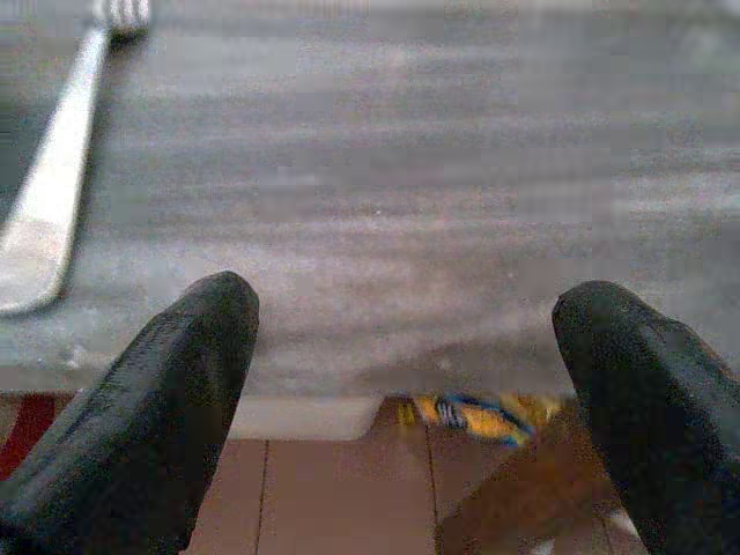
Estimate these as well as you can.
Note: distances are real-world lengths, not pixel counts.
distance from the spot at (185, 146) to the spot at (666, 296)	14 centimeters
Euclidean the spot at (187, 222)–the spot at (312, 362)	5 centimeters
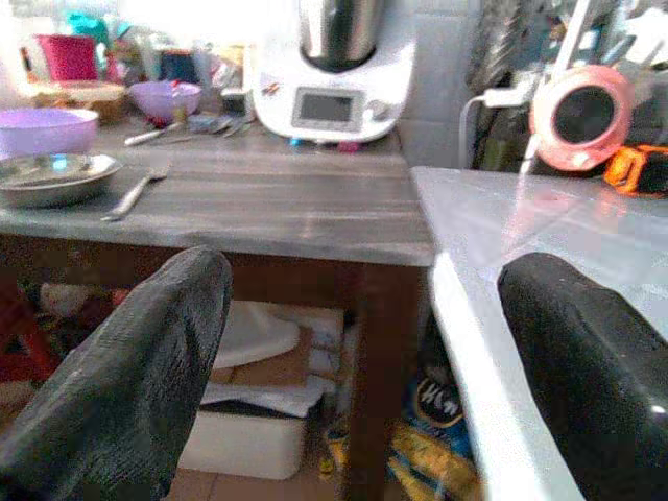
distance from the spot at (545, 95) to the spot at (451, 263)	40 centimeters
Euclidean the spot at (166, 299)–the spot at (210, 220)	36 centimeters
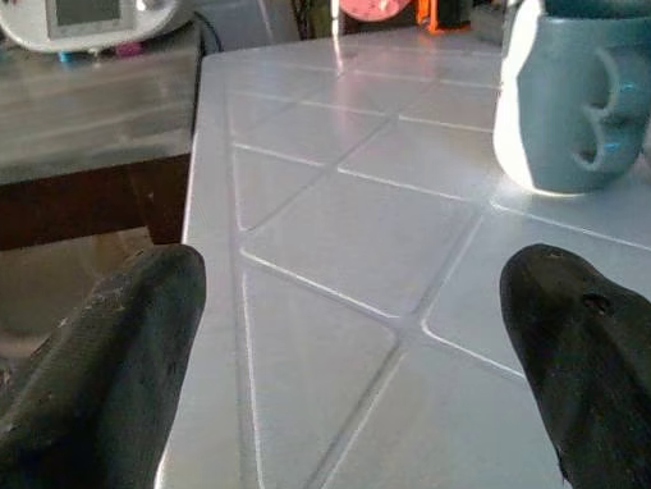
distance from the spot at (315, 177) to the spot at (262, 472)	21 centimeters
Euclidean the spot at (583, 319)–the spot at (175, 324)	6 centimeters
